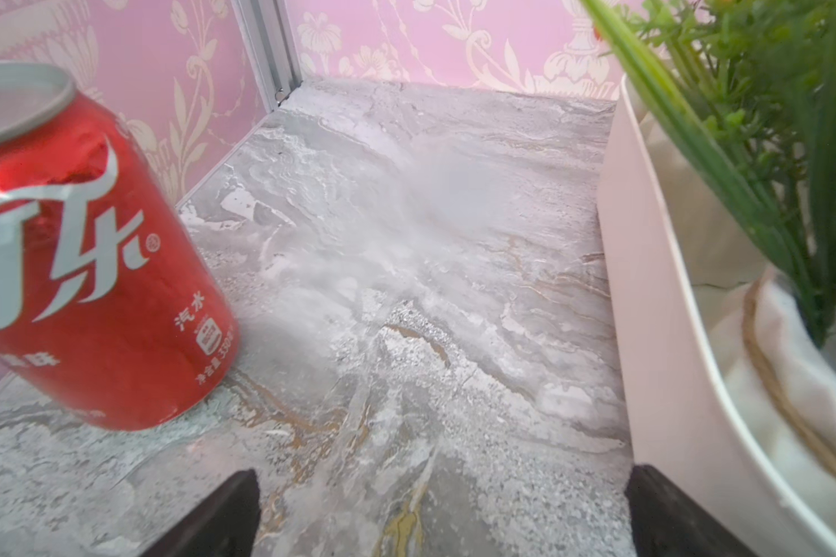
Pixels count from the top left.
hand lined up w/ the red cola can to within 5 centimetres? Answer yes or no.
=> no
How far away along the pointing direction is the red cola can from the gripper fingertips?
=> approximately 3 centimetres
